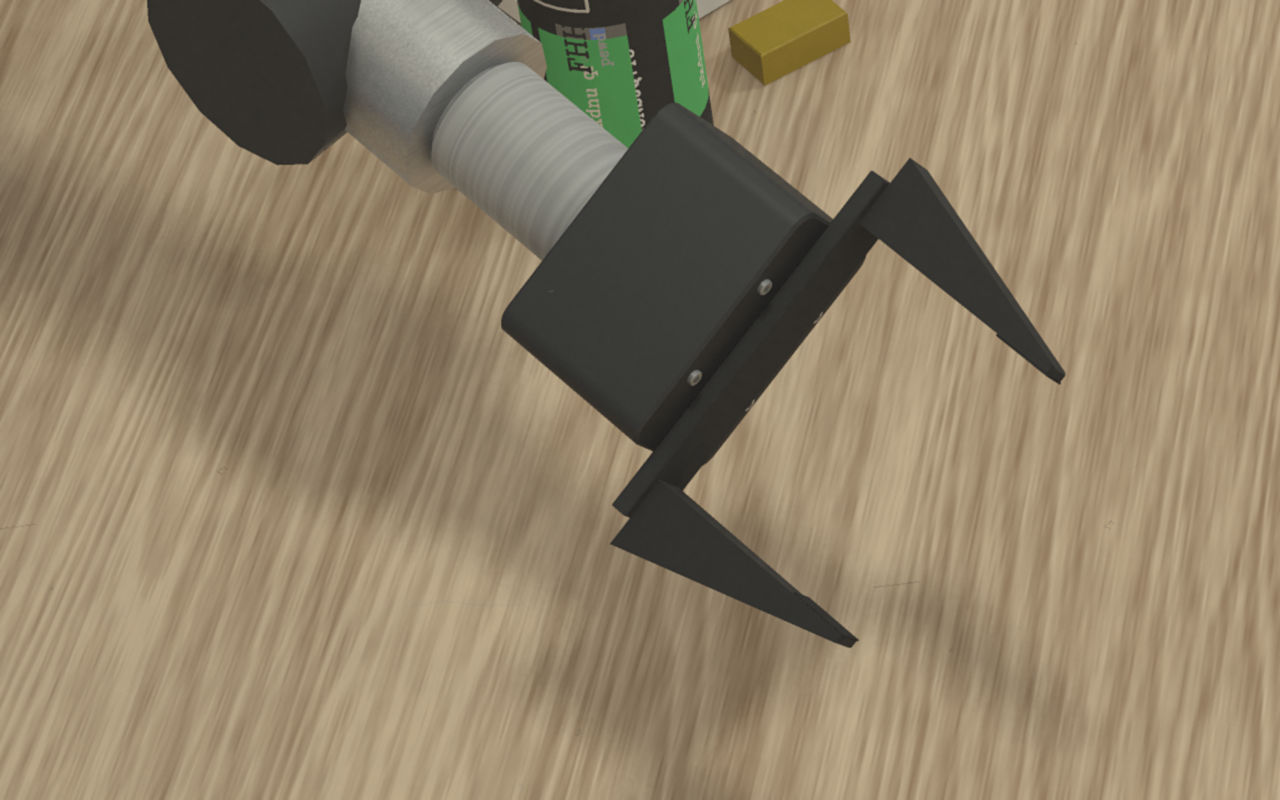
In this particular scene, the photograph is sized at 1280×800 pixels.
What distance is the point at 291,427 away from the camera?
5.165ft

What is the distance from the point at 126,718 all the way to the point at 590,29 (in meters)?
0.31

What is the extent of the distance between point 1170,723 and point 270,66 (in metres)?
0.36

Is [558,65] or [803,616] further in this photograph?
[558,65]

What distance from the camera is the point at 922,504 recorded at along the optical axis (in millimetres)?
1507

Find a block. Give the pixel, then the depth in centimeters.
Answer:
(788, 37), 167.7 centimeters

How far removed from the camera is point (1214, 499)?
1492 millimetres

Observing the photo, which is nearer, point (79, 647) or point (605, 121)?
point (79, 647)

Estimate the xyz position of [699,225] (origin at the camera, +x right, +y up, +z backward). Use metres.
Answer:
(0.018, 0.052, -1.283)

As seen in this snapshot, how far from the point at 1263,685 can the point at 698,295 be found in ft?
0.89

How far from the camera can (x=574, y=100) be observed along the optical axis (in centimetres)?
160.7

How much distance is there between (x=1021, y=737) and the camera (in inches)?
56.06

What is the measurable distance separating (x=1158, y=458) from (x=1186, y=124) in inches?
7.06

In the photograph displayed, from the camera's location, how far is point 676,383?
50.33 inches

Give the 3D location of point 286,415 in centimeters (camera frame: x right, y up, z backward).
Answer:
(-12.9, -0.6, -157.9)

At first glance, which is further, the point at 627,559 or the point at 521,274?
the point at 521,274

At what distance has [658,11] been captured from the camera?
1584mm

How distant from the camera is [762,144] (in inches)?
65.25
